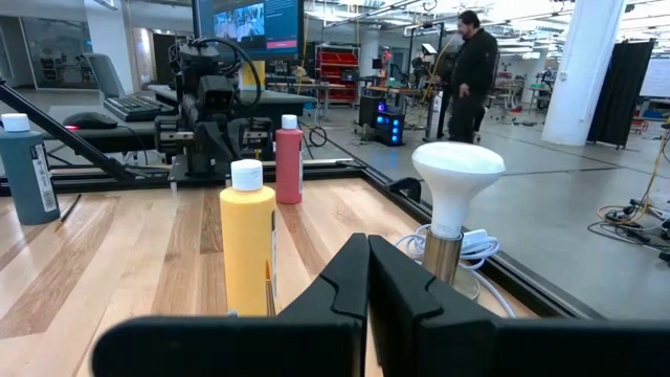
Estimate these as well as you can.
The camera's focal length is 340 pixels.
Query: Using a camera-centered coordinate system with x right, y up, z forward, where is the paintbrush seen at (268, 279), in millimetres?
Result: [-64, -85, 325]
